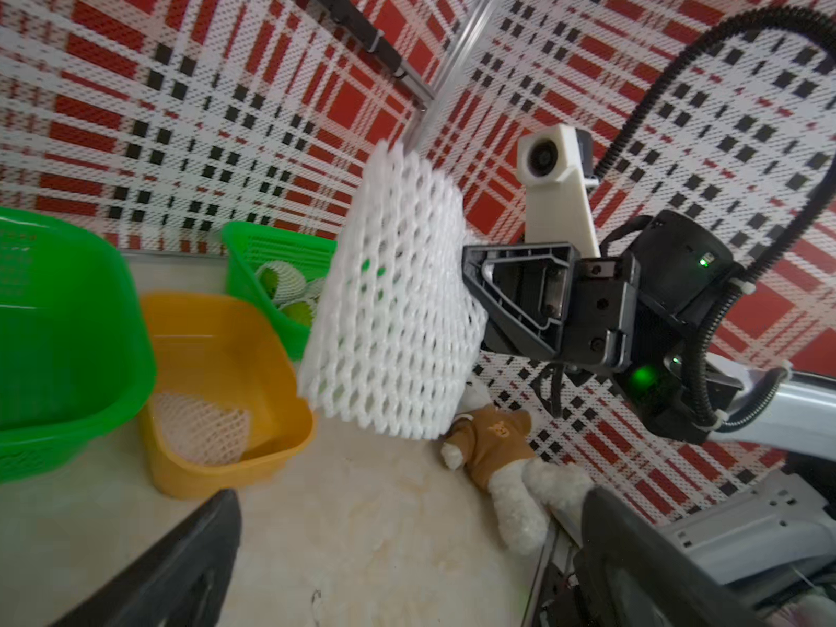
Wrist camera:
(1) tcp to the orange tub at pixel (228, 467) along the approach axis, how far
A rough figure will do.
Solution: 16 centimeters
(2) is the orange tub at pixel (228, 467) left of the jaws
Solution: yep
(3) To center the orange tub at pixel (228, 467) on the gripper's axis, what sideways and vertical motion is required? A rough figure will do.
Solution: left 17 centimeters and down 18 centimeters
